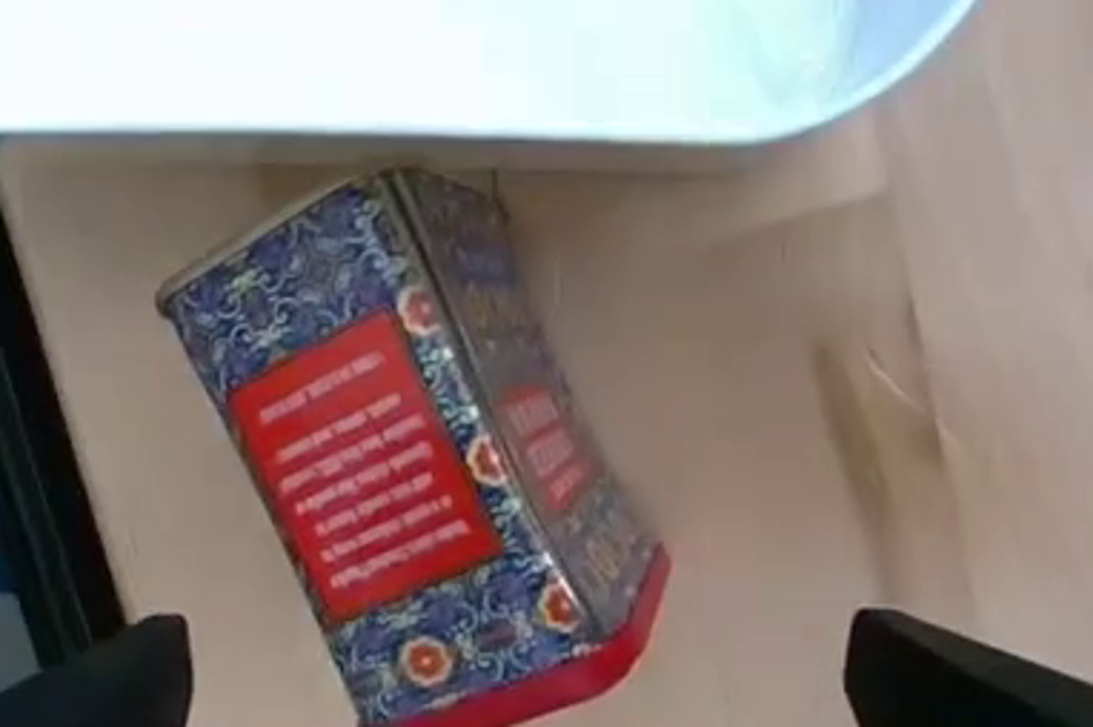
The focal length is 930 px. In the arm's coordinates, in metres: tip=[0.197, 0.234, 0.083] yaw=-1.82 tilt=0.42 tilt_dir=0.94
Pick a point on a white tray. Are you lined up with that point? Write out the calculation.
White tray: pixel (236, 52)
Where the gripper would land: (568, 607)
Offset right in the image ≈ -0.088 m
Offset up in the image ≈ 0.092 m
Image right, in the arm's axes = (cos(yaw), sin(yaw)) = (cos(-1.82), sin(-1.82)) = (-0.247, -0.969)
Image up, in the arm's axes = (-sin(yaw), cos(yaw)) = (0.969, -0.247)
Move = offset right × image right + offset up × image up = -0.088 × (-0.247, -0.969) + 0.092 × (0.969, -0.247) = (0.111, 0.063) m
Target = tip + move = (0.197, 0.234) + (0.111, 0.063) = (0.308, 0.297) m
Length of the move = √(0.111² + 0.063²) = 0.128 m
Lined up (within 0.02 m)? 0.128 ≥ 0.02, so no
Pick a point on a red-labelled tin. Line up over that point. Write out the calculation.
Red-labelled tin: pixel (413, 453)
Where the gripper would land: (568, 607)
Offset right in the image ≈ -0.022 m
Offset up in the image ≈ 0.020 m
Image right, in the arm's axes = (cos(yaw), sin(yaw)) = (cos(-1.82), sin(-1.82)) = (-0.247, -0.969)
Image up, in the arm's axes = (-sin(yaw), cos(yaw)) = (0.969, -0.247)
Move = offset right × image right + offset up × image up = -0.022 × (-0.247, -0.969) + 0.020 × (0.969, -0.247) = (0.025, 0.016) m
Target = tip + move = (0.197, 0.234) + (0.025, 0.016) = (0.222, 0.250) m
Length of the move = √(0.025² + 0.016²) = 0.030 m
Lined up before moving (within 0.02 m)? 0.030 ≥ 0.02, so no
